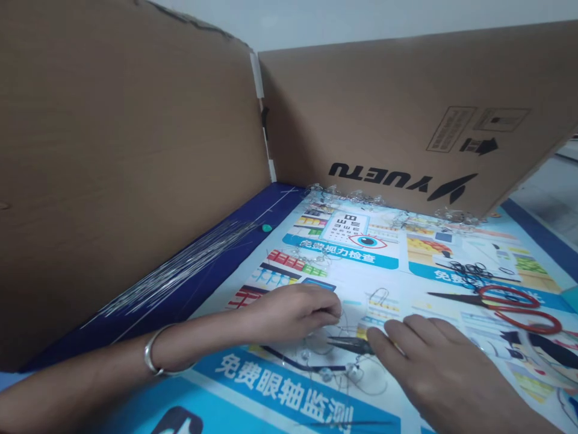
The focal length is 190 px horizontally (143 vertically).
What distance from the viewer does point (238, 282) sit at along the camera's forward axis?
1.132 ft

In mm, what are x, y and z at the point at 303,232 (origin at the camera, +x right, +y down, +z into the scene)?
(36, 48, 460)

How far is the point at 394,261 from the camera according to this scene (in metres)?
0.372

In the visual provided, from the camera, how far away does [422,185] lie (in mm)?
473

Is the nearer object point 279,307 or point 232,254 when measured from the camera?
point 279,307

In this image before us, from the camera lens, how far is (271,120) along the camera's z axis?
571 mm

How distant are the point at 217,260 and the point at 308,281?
19.6cm

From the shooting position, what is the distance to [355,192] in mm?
563

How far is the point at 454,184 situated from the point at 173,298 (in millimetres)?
670

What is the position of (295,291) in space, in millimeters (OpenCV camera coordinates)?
(7, 111, 215)

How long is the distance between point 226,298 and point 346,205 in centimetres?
42.6

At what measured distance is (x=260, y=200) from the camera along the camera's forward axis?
0.615 m

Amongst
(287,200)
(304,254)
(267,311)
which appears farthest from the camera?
(287,200)

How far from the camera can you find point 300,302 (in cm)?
19.9

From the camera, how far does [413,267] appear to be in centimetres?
35.9

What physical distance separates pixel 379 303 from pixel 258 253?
25.0 cm

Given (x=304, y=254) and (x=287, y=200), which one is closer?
(x=304, y=254)

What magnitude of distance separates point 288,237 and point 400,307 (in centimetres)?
26.7

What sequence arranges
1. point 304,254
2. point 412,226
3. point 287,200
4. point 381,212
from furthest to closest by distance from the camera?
point 287,200
point 381,212
point 412,226
point 304,254

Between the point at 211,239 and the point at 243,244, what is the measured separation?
3.00 inches

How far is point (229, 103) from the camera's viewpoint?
43.8 centimetres

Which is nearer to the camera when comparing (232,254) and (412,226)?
(232,254)

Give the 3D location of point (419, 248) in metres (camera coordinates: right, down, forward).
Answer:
(0.293, 0.093, 0.403)
